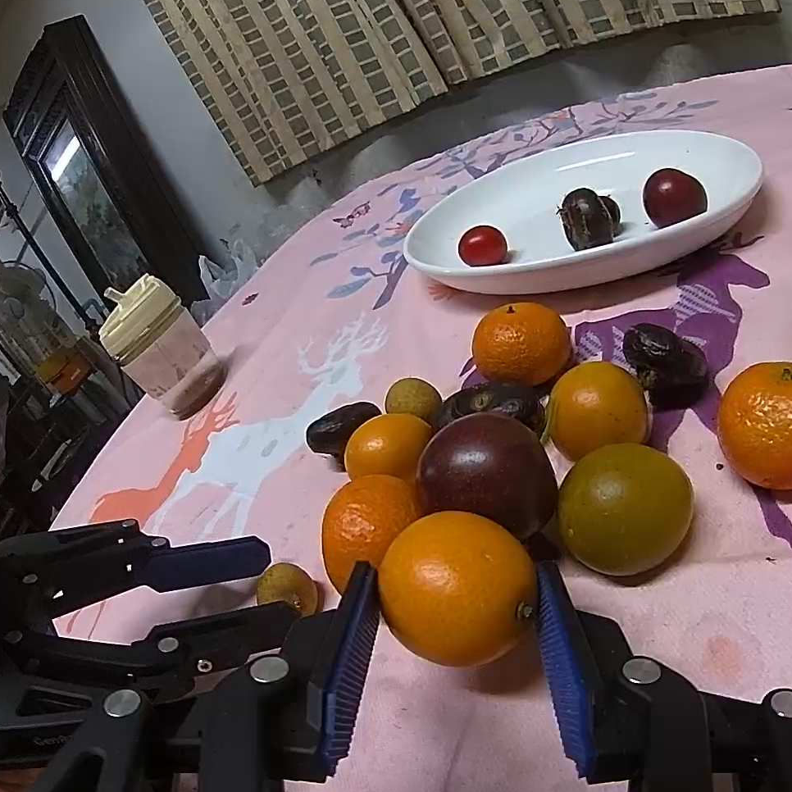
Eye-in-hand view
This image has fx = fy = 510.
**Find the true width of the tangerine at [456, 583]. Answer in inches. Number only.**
1.4

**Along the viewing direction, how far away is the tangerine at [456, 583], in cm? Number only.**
10.6

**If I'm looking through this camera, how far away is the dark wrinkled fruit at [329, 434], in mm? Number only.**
235

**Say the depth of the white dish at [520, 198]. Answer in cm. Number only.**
39.4

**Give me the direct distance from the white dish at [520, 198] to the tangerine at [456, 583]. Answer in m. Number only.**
0.381

